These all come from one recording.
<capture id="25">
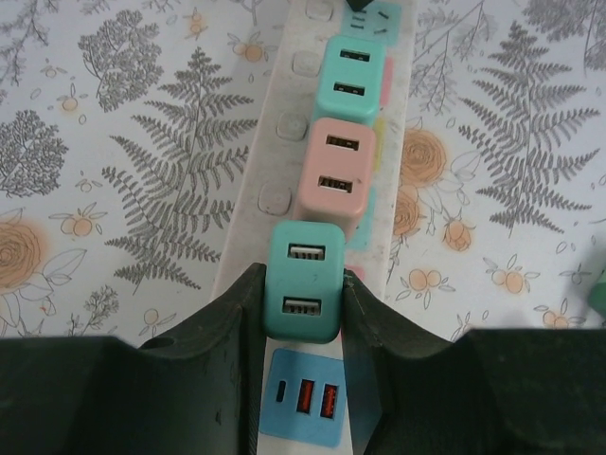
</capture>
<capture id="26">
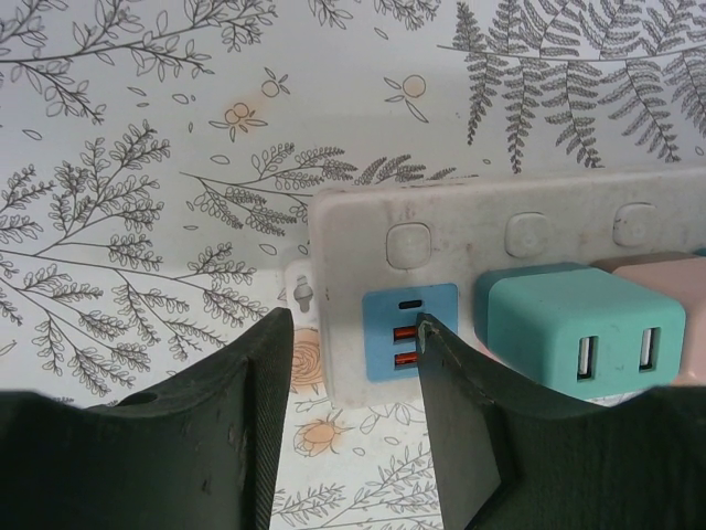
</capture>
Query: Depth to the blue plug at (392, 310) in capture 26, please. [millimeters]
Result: The range from the camera to the blue plug at (392, 310) in capture 26 is 146 millimetres.
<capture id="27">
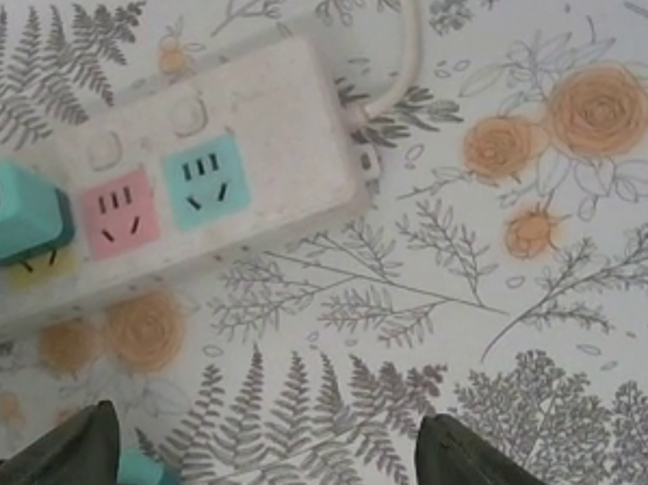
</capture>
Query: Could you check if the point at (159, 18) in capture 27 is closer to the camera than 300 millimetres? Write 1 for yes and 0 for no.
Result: 0
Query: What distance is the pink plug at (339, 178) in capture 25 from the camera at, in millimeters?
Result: The camera is separated from the pink plug at (339, 178) in capture 25 by 145 millimetres.
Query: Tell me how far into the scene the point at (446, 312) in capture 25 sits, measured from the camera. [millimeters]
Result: The point at (446, 312) in capture 25 is at a depth of 220 millimetres.
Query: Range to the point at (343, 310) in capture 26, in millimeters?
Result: The camera's distance to the point at (343, 310) in capture 26 comes out to 144 millimetres.
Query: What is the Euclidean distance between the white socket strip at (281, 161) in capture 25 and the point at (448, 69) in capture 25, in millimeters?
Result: Measured in 3D, the distance from the white socket strip at (281, 161) in capture 25 to the point at (448, 69) in capture 25 is 151 millimetres.
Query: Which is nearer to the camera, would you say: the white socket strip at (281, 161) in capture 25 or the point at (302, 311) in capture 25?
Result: Comparing the white socket strip at (281, 161) in capture 25 and the point at (302, 311) in capture 25, the smaller distance from the camera belongs to the point at (302, 311) in capture 25.
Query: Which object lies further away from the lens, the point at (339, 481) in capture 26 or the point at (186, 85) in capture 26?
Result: Comparing the point at (186, 85) in capture 26 and the point at (339, 481) in capture 26, the more distant object is the point at (339, 481) in capture 26.
